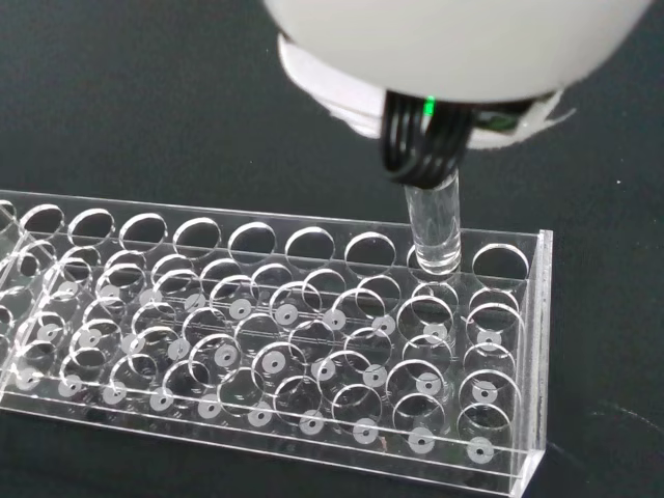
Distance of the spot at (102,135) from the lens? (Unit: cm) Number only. 39.2
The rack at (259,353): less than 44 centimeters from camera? Yes.
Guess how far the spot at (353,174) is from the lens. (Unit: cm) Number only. 34.6
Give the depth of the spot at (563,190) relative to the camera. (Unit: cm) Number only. 32.0
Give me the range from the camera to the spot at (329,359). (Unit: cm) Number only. 28.8
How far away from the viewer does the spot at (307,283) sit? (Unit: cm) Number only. 30.4
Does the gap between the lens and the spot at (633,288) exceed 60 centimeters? No.
